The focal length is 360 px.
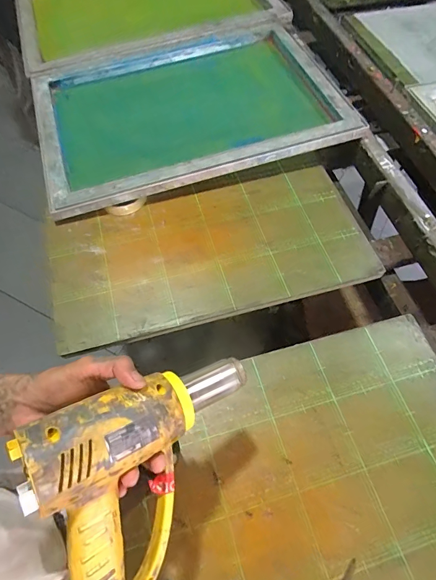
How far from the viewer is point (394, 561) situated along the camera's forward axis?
1.535ft

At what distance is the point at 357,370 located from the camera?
0.583 metres

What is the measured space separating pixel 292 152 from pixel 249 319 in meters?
0.464

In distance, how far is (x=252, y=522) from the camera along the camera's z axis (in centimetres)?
48.5

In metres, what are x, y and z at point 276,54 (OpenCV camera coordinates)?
(0.148, -0.599, 0.921)

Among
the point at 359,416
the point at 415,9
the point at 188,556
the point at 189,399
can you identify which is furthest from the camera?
the point at 415,9

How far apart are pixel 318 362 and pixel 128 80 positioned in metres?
0.836

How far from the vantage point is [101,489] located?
306mm

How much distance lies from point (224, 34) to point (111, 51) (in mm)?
313

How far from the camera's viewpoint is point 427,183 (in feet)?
2.677

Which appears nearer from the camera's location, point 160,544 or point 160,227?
point 160,544

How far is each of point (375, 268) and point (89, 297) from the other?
1.745 ft

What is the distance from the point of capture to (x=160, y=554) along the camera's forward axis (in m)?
0.341

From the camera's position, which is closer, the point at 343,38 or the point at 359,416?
the point at 359,416

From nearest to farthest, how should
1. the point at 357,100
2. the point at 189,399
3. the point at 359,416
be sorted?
the point at 189,399 < the point at 359,416 < the point at 357,100

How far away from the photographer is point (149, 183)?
726 mm

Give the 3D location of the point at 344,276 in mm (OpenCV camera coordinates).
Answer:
(237, -26, 679)

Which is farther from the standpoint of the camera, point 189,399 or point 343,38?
point 343,38

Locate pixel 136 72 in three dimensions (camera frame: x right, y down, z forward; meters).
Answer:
(-0.213, -0.569, 0.949)

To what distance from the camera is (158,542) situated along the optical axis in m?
0.343

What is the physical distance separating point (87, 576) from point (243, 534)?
245 millimetres

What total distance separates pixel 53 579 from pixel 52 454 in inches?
4.91

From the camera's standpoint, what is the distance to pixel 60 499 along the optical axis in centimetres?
27.8
